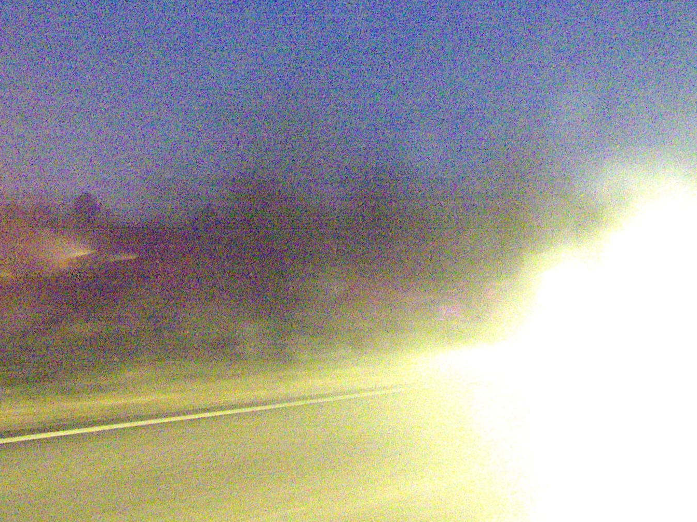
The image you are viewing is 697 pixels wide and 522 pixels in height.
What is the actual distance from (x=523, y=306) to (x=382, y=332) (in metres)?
5.87

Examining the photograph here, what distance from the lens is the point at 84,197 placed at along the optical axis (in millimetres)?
8185

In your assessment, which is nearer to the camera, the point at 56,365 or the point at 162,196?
the point at 56,365

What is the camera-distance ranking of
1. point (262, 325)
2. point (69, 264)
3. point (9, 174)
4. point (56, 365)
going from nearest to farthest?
point (56, 365) < point (9, 174) < point (69, 264) < point (262, 325)

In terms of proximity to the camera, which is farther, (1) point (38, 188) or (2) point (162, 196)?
(2) point (162, 196)

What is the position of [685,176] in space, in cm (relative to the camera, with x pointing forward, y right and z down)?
(2055, 1241, -298)

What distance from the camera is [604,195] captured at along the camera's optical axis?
61.5 feet

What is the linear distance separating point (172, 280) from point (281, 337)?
7.47ft

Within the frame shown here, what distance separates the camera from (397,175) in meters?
13.7

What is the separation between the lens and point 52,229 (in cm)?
799

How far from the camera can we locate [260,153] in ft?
35.0

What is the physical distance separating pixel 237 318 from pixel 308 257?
2.08 metres

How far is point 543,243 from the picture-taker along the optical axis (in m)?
16.0

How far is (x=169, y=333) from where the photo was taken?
853 cm

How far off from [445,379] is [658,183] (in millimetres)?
16793

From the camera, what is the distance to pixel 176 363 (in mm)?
7828

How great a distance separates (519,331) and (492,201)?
145 inches

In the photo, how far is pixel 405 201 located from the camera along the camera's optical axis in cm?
1263

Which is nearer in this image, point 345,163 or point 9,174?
point 9,174

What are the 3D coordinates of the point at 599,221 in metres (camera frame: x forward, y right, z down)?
(19.23, 8.81, -1.32)

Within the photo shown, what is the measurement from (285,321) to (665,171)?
1860 centimetres

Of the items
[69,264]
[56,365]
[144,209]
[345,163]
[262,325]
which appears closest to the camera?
[56,365]

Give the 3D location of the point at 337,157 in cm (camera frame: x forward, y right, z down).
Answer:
(1138, -27, -219)
